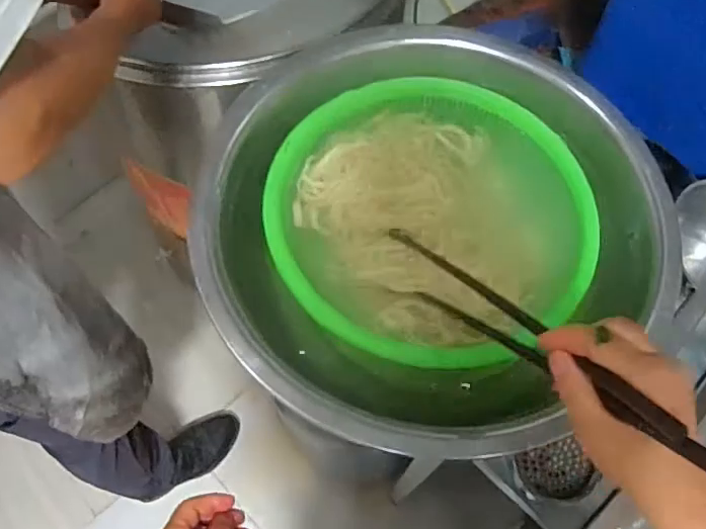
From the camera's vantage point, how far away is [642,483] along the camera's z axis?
0.28 meters

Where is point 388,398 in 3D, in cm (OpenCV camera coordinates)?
(2.9, 10.8, 49.5)

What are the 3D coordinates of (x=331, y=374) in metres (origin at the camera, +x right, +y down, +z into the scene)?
(-0.018, 0.091, 0.512)

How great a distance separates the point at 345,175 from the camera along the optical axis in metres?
0.60

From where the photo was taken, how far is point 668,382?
0.931 feet

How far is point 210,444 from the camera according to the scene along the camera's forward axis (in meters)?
1.27

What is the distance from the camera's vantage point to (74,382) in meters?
0.65

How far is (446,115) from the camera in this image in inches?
24.81

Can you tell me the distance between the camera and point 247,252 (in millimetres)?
554

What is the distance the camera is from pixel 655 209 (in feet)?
1.72

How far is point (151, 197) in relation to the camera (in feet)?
2.96

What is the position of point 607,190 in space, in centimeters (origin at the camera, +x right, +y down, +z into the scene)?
(24.1, -7.5, 55.6)
